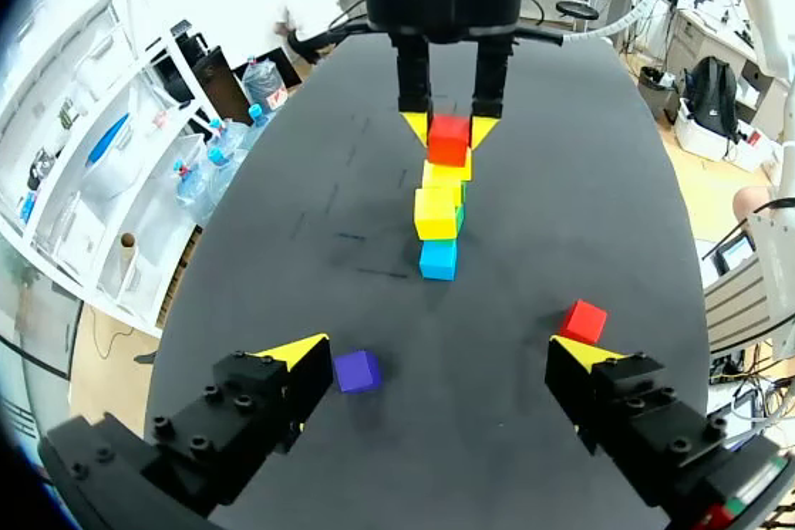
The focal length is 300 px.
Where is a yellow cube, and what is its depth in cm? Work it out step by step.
Location: (434, 203)
Endpoints: (435, 188), (435, 239)
Span in the image = 239 - 188 = 51 px
Actual span ≈ 4.0 cm
Depth = focal length * actual span / span in the image = 300 * 4.0 / 51 = 23.5 cm
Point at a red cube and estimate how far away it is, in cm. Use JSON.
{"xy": [583, 324], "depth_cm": 22.3}
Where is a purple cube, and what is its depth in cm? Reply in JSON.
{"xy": [356, 367], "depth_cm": 22.4}
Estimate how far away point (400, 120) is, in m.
0.423
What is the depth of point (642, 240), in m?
0.286
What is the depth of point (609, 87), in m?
0.442
